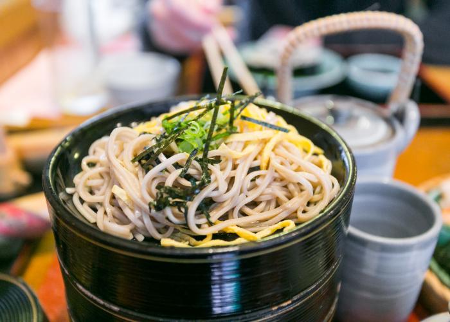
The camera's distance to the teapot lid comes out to 478 mm.
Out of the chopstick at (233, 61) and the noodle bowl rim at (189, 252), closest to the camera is the noodle bowl rim.
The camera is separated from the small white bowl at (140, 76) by 699 mm.
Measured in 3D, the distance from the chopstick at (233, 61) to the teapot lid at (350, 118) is 151 mm.
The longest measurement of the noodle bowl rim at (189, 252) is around 150 mm.
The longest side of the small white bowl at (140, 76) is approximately 82 mm.
